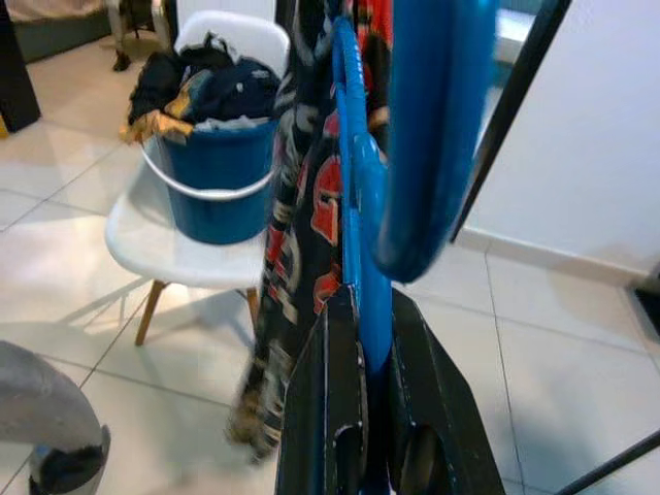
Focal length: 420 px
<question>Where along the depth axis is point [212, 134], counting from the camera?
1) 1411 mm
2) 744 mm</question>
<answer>2) 744 mm</answer>
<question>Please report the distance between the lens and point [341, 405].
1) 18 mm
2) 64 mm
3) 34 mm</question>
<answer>2) 64 mm</answer>
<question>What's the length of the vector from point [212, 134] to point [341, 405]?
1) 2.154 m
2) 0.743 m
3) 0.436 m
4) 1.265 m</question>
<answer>2) 0.743 m</answer>
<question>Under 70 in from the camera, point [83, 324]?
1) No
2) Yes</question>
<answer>2) Yes</answer>
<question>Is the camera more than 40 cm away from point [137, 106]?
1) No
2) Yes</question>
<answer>2) Yes</answer>
